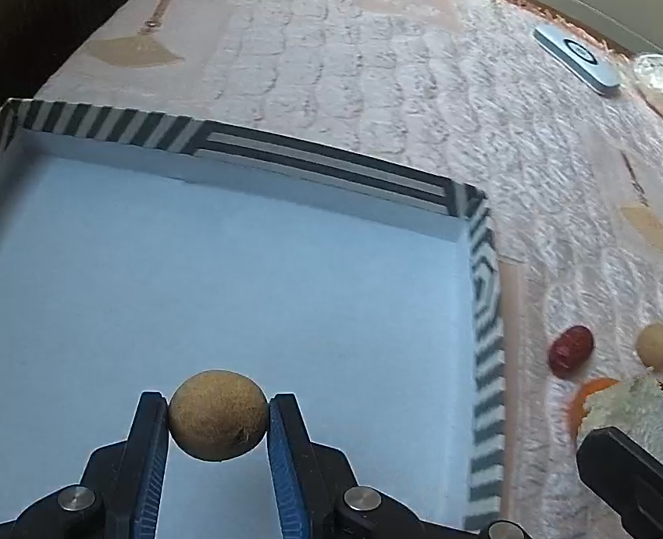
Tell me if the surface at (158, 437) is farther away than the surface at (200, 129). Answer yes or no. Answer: No.
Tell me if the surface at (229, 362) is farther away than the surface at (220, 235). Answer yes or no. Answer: No.
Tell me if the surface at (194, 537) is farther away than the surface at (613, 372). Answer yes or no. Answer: No.
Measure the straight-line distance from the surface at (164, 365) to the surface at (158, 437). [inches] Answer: 3.0
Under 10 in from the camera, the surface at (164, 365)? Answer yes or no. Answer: Yes.
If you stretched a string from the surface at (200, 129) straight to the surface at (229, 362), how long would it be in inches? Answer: 3.9
